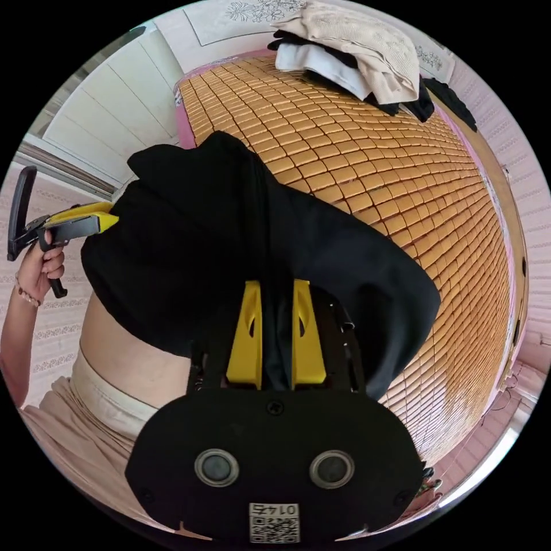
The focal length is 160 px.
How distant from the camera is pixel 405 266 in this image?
14.5 cm

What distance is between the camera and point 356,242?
0.146 meters

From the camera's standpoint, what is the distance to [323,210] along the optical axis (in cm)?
14.9

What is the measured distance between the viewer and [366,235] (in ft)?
0.477

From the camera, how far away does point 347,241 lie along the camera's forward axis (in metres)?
0.146

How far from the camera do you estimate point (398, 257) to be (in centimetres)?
14.5
